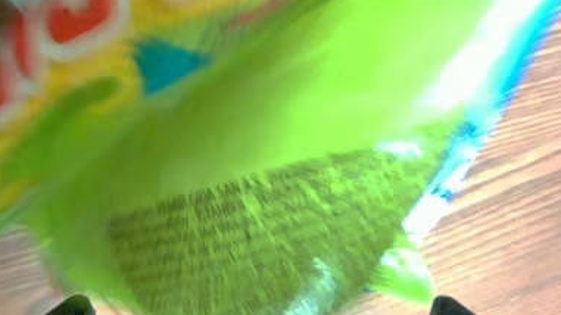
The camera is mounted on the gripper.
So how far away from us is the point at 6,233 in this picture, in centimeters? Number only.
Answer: 15.6
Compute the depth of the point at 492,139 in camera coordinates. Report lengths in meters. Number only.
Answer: 0.199
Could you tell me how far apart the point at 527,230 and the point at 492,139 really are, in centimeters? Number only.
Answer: 7.4
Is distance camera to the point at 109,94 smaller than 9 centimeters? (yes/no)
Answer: no
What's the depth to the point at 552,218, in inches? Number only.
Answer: 9.7
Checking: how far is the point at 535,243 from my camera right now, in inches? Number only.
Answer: 10.0
